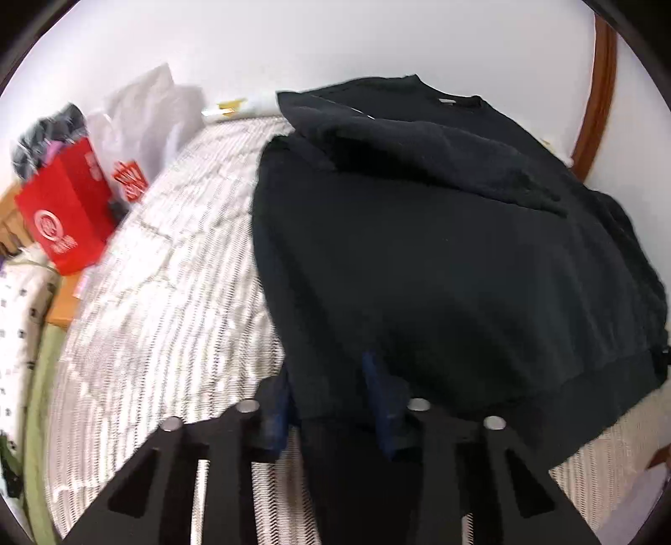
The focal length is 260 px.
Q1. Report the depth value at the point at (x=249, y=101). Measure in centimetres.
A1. 37.0 centimetres

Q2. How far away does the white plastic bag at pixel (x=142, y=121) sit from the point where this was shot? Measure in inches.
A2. 11.6 inches

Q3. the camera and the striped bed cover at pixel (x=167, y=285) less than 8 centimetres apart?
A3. nope

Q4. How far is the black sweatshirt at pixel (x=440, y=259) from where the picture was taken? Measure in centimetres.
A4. 15.4 centimetres

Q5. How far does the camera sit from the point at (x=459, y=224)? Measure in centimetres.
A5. 17.5 centimetres

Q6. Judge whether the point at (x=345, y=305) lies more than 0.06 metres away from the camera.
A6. yep

